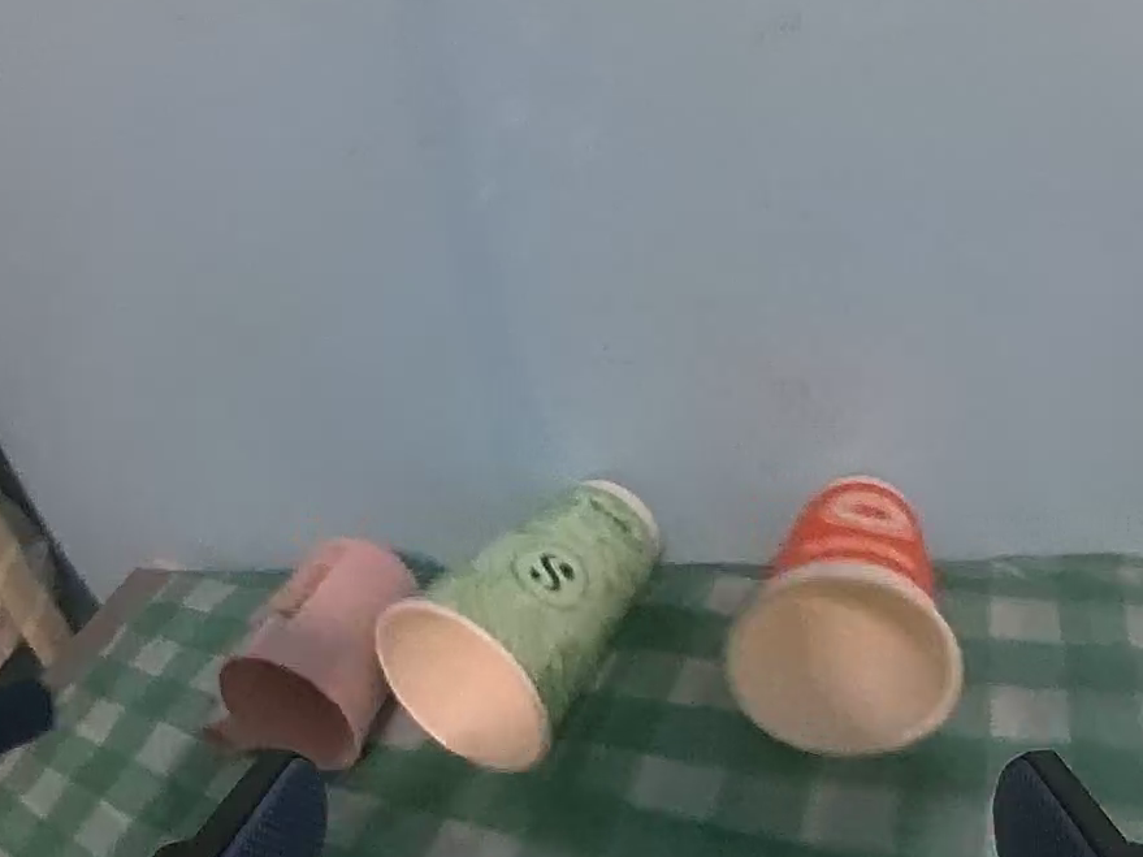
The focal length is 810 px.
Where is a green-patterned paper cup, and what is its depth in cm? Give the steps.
Location: (554, 579)
Endpoints: (486, 548), (578, 691)
Apparent span = √((578 − 486)² + (691 − 548)²) = 170 px
Real span ≈ 6.9 cm
Depth = focal length × real span ÷ apparent span = 810 × 6.9 ÷ 170 = 32.9 cm
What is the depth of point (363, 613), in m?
0.346
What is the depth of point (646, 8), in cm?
26.1
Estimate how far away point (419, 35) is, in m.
0.281
